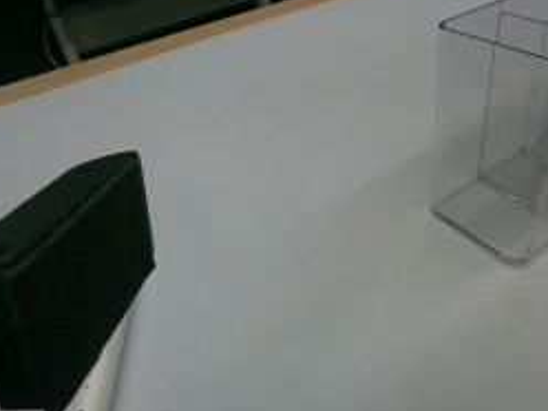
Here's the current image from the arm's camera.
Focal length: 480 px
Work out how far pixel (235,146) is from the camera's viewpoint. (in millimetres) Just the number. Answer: 340
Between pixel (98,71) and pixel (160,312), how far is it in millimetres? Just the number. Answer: 363
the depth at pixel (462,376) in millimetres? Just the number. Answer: 187
